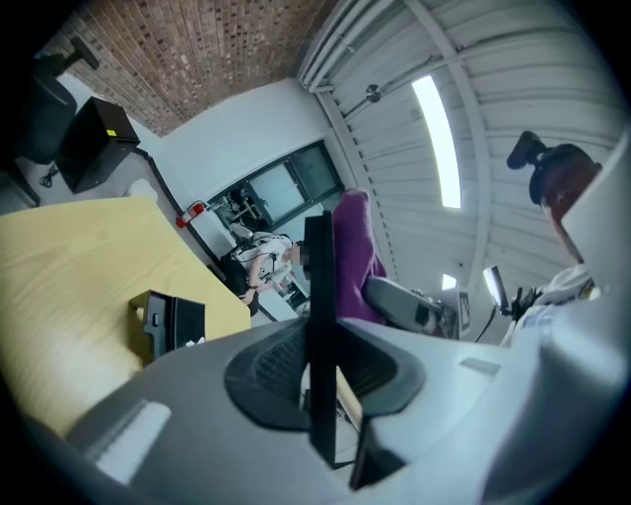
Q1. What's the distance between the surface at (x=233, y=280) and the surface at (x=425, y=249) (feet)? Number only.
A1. 8.9

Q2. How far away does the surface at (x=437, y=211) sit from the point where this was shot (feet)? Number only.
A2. 5.3

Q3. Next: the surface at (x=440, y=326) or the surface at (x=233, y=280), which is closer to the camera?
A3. surface at (x=440, y=326)

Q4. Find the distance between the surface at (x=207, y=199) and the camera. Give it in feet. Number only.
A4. 5.7

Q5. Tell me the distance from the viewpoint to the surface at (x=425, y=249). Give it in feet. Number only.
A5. 7.0

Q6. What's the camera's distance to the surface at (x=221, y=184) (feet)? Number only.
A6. 5.5

